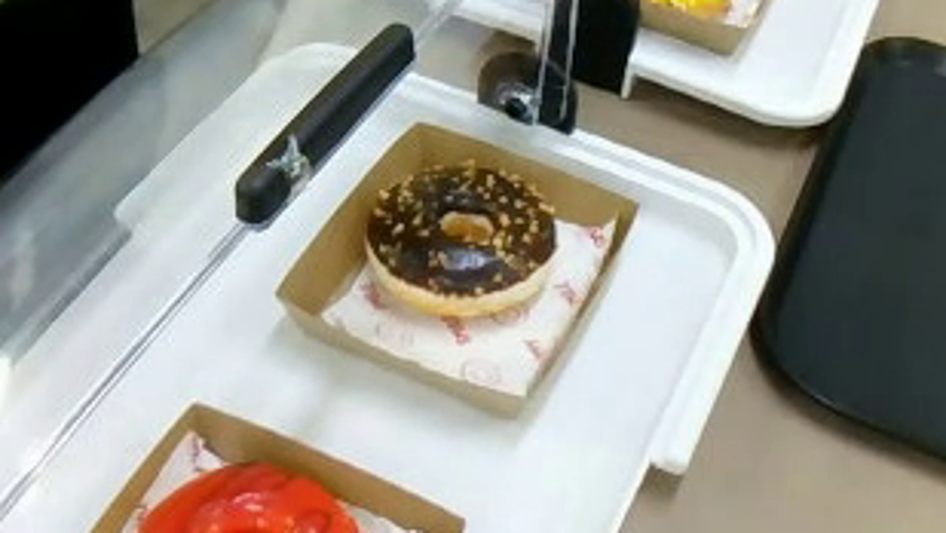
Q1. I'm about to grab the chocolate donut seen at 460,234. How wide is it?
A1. 9.3 cm

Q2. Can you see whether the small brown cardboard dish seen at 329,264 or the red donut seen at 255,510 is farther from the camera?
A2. The small brown cardboard dish

